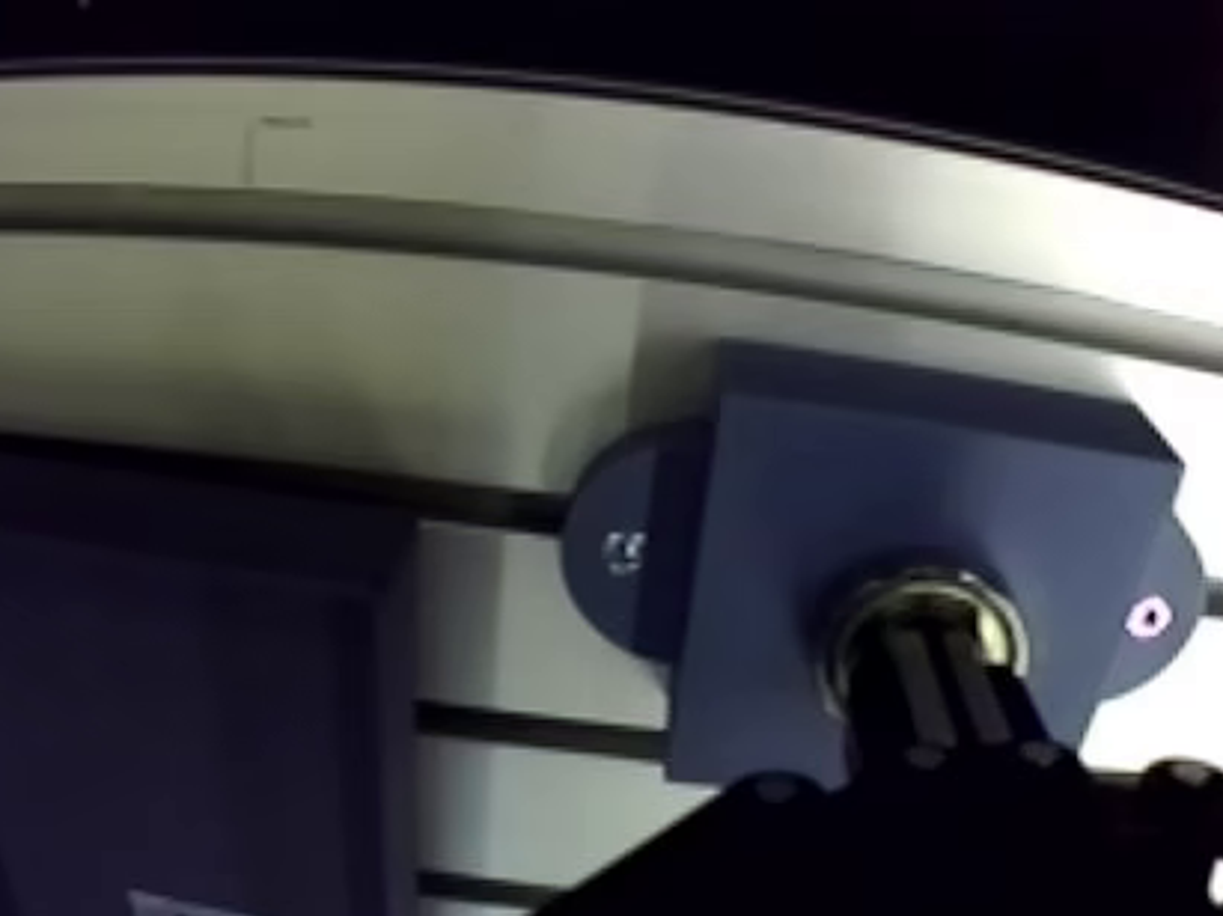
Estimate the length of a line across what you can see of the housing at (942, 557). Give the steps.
True size ~ 11.4 cm
Endpoints: (564, 567), (1194, 551)
Size in the image = sqrt((1194 - 564)**2 + (567 - 551)**2) = 630 px
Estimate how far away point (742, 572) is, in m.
0.179
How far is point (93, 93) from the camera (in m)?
0.159
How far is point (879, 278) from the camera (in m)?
0.185
